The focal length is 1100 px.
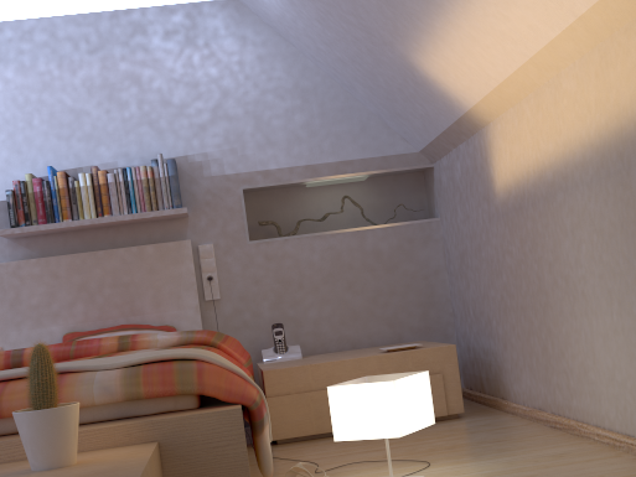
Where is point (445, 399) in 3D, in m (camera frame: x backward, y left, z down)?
(-4.80, -0.56, 0.71)

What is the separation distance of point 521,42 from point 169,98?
8.20 feet

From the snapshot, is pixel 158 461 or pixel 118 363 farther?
pixel 118 363

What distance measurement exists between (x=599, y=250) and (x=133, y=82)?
302 centimetres

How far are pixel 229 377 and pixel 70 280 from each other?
9.60ft

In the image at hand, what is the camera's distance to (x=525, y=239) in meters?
4.28

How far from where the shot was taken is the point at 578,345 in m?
3.77

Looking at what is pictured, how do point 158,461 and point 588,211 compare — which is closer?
point 158,461

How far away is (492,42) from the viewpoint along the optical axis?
3856 mm

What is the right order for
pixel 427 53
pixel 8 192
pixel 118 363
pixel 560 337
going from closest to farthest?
pixel 118 363 < pixel 560 337 < pixel 427 53 < pixel 8 192

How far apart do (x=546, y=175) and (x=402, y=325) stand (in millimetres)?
1981

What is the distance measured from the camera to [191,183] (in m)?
5.71

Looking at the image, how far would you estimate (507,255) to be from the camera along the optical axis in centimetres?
456

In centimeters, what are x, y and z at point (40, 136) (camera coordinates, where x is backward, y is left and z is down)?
(-566, 140, -51)

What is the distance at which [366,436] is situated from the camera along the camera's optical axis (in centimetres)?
323

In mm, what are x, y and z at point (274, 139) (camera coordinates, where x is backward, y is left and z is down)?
(-5762, 224, -510)

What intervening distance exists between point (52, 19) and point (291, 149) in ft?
4.50

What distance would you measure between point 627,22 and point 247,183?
117 inches

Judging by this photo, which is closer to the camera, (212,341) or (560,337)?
(560,337)

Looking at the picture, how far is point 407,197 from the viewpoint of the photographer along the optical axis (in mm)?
6109

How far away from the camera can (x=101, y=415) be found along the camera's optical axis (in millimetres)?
2749

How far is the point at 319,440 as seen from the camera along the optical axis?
185 inches

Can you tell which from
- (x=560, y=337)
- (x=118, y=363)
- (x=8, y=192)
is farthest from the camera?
(x=8, y=192)
